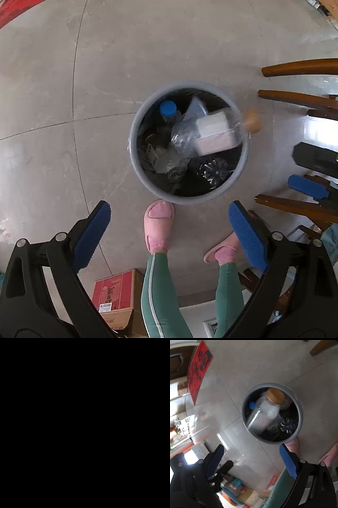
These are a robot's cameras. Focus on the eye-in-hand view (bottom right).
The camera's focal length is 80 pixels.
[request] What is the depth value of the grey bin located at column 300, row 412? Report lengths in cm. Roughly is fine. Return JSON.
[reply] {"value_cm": 19}
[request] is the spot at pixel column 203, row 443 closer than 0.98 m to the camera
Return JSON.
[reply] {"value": false}
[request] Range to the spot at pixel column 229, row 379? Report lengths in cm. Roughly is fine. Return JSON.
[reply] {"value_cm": 55}
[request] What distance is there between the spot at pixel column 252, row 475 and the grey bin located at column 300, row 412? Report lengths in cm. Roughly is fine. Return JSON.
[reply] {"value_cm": 120}
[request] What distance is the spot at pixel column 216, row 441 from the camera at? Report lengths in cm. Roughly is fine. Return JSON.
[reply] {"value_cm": 122}
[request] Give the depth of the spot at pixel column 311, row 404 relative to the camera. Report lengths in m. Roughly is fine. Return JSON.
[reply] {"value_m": 0.34}
